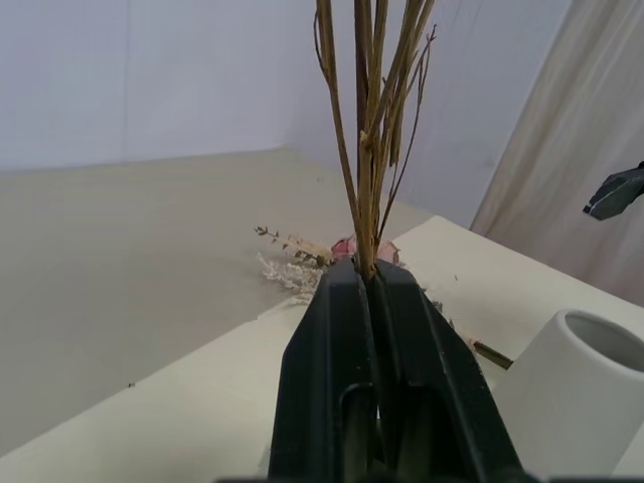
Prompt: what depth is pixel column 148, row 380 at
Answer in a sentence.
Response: The distance from the camera to pixel column 148, row 380 is 28.9 centimetres.

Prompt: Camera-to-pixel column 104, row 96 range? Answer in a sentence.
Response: In this image, the depth of pixel column 104, row 96 is roughly 53.9 centimetres.

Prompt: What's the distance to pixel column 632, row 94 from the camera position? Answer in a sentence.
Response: Pixel column 632, row 94 sits 98.3 centimetres from the camera.

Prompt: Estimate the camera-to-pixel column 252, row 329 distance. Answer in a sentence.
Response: The distance between the lens and pixel column 252, row 329 is 36.7 centimetres.

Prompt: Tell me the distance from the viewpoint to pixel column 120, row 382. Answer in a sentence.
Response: Measured from the camera, pixel column 120, row 382 is 28.2 centimetres away.

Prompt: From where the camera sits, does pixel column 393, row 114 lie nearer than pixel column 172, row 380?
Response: Yes

